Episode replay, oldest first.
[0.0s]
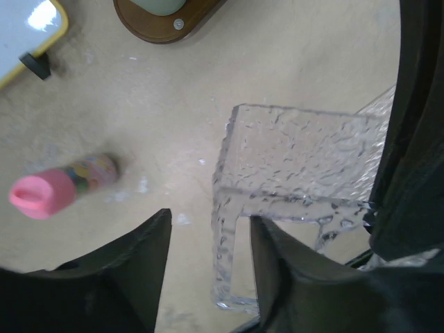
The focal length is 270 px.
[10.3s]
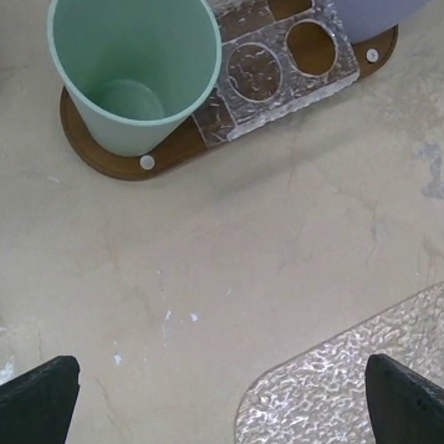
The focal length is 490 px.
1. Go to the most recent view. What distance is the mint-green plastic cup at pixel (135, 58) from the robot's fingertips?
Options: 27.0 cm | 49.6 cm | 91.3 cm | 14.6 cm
27.0 cm
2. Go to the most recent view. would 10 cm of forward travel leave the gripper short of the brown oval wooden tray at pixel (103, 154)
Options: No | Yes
Yes
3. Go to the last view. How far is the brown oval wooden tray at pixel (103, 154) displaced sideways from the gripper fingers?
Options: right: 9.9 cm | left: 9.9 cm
left: 9.9 cm
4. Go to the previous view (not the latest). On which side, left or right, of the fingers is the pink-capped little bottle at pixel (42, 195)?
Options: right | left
left
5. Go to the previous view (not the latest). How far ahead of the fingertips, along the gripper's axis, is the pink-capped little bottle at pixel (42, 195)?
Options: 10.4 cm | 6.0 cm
6.0 cm
